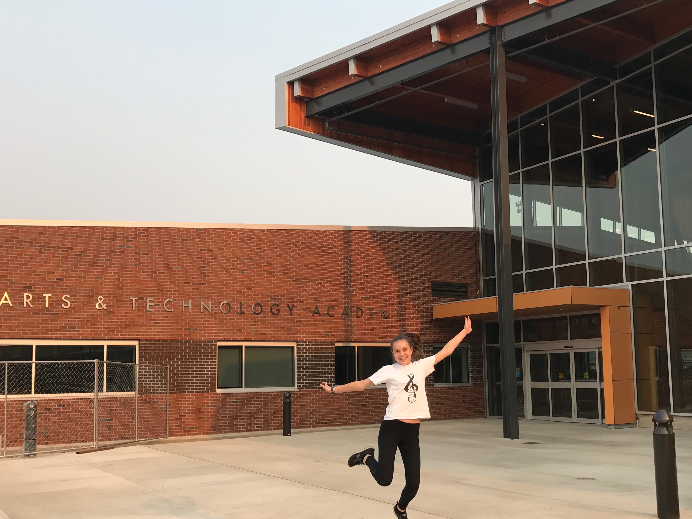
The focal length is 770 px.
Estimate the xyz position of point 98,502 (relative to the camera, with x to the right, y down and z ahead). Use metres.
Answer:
(-3.03, 2.98, 9.42)

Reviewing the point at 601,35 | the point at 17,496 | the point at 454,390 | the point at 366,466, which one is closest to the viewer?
the point at 17,496

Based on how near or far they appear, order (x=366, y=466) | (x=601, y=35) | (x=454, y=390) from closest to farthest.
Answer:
(x=366, y=466) → (x=601, y=35) → (x=454, y=390)

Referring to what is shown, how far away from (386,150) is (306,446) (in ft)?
36.8

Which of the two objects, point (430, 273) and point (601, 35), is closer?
point (601, 35)

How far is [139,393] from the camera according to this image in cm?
1889

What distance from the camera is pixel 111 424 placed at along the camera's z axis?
18.4 m

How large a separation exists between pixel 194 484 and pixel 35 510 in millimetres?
2281

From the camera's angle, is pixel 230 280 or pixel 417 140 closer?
pixel 230 280

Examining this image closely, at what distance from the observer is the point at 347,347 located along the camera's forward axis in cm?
2165

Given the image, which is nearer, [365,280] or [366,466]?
[366,466]

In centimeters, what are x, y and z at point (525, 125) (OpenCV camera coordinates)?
(548, -407, 2340)

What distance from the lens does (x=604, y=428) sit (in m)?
18.9

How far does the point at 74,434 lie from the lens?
59.4ft

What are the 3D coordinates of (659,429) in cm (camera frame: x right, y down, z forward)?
(324, 176, 789)

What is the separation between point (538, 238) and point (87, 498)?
16055mm

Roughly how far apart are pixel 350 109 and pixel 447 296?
6.35 meters

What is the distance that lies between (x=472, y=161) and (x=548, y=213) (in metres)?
4.13

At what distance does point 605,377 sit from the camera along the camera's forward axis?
1907cm

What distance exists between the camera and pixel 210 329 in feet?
65.6

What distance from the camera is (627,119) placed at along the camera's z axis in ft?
66.5

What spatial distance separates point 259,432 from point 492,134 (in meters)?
10.2

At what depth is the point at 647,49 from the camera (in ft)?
64.8
